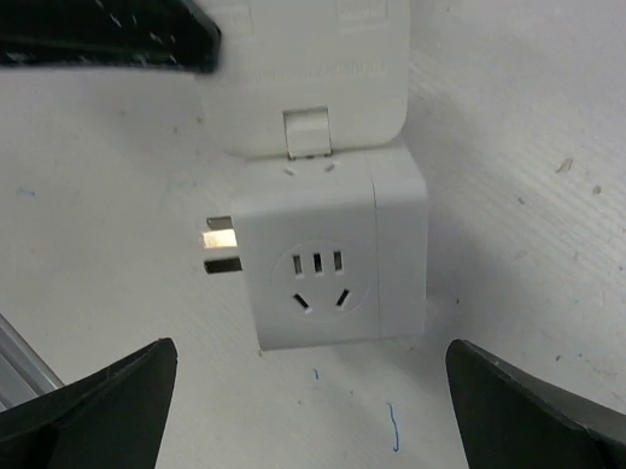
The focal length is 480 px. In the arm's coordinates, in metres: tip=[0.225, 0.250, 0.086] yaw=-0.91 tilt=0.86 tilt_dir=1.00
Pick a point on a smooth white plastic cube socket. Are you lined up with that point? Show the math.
Smooth white plastic cube socket: pixel (333, 227)
Spot straight below the gripper: (321, 345)
Offset right in the image ≈ 0.008 m
Offset up in the image ≈ 0.038 m
Image right, in the arm's axes = (cos(yaw), sin(yaw)) = (cos(-0.91), sin(-0.91)) = (0.614, -0.790)
Image up, in the arm's axes = (-sin(yaw), cos(yaw)) = (0.790, 0.614)
Move = offset right × image right + offset up × image up = 0.008 × (0.614, -0.790) + 0.038 × (0.790, 0.614) = (0.035, 0.017) m
Target = tip + move = (0.225, 0.250) + (0.035, 0.017) = (0.260, 0.267) m
Distance to move = √(0.035² + 0.017²) = 0.039 m
Lined up (within 0.02 m)? 0.039 ≥ 0.02, so no
